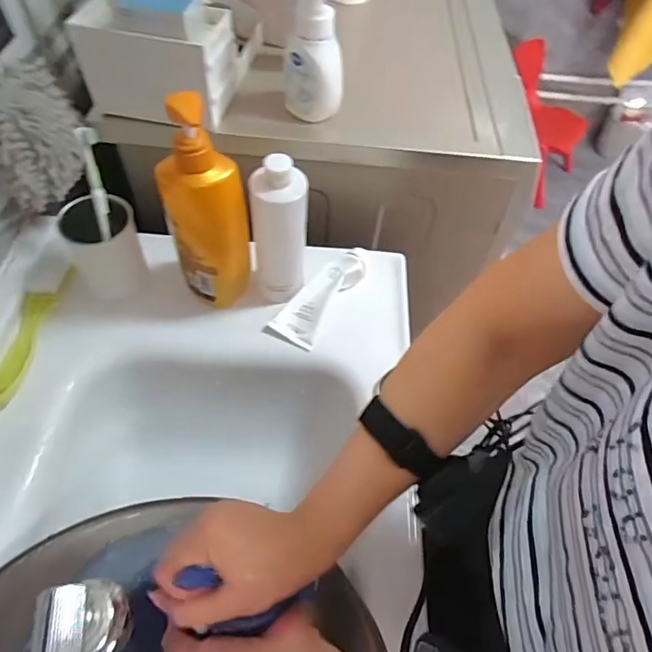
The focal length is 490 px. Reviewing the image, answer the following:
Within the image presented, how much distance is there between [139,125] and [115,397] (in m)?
0.35

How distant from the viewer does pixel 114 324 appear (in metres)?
0.59

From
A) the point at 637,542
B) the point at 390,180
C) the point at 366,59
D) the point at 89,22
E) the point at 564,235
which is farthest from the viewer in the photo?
the point at 366,59

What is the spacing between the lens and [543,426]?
0.34m

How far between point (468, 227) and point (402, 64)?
46.8 cm

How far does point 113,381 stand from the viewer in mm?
576

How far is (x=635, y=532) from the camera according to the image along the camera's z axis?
208 mm

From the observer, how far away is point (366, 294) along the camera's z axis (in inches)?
26.13

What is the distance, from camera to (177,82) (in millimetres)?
572

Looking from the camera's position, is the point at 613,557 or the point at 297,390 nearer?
the point at 613,557

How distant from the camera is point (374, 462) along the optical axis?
1.163 ft

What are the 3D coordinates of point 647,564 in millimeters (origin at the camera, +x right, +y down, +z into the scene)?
(131, 97, 202)

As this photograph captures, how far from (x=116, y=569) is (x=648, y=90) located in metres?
2.49

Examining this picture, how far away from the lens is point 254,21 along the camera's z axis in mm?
724

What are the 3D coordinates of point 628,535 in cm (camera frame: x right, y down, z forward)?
(13.0, 9.0, 21.1)

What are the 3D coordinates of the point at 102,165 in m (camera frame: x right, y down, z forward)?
(-0.309, -0.224, 0.670)

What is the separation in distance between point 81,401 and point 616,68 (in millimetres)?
2232

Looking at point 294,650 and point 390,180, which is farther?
point 390,180

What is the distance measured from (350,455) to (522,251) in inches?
7.35

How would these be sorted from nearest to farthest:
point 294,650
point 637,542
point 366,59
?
point 637,542, point 294,650, point 366,59

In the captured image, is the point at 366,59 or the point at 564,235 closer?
the point at 564,235

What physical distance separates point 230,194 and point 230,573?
0.34 meters

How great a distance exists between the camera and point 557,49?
185.8cm
